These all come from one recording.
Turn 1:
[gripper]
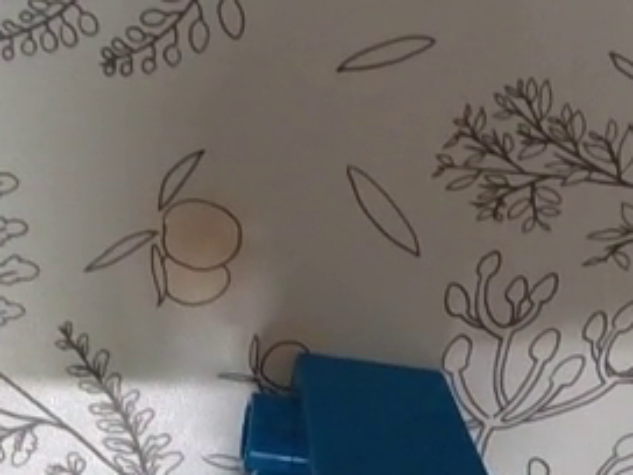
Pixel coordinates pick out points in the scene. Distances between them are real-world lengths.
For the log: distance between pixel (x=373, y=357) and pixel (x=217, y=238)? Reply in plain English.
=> They're about 25 millimeters apart.
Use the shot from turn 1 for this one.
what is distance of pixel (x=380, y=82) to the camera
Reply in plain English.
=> It's 103 millimeters away.
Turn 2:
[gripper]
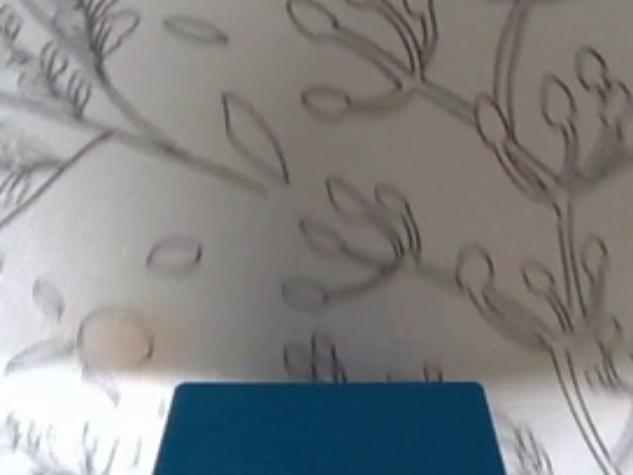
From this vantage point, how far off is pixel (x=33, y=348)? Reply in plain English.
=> Depth: 111 millimeters.
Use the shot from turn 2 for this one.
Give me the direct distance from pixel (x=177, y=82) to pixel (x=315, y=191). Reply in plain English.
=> I'd say 19 millimeters.
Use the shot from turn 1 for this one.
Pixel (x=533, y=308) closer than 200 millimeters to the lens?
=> yes
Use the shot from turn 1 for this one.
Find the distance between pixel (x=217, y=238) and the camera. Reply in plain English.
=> It's about 107 millimeters away.
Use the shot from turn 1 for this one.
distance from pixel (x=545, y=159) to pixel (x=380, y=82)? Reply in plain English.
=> approx 22 millimeters
